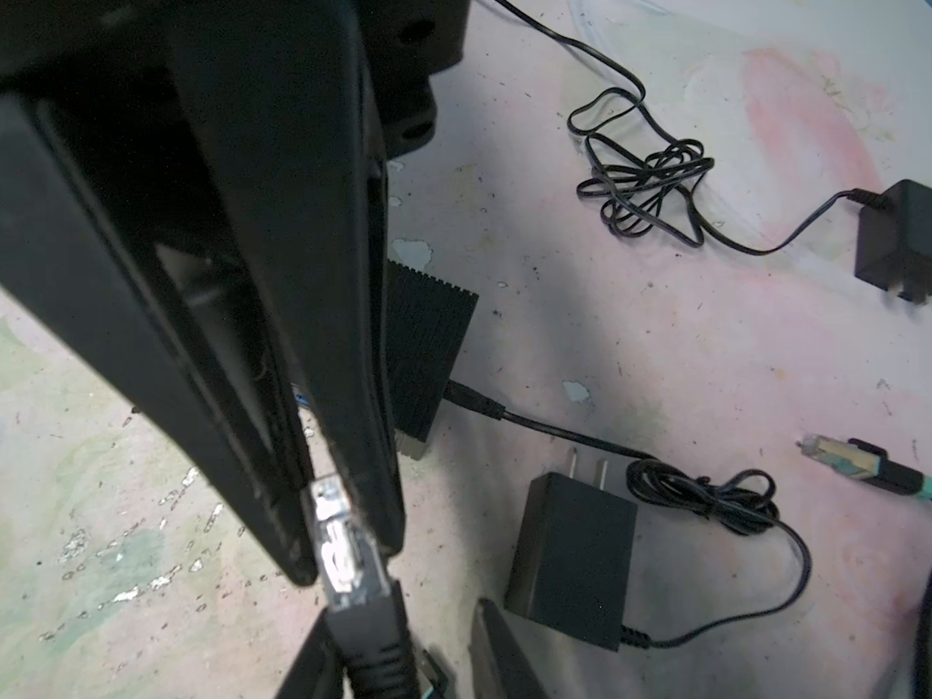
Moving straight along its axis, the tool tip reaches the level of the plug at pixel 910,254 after 6.5 inches.
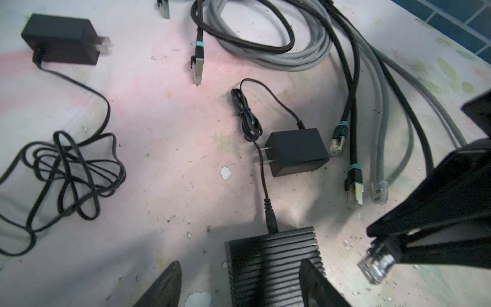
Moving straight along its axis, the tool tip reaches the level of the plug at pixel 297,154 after 3.2 inches.
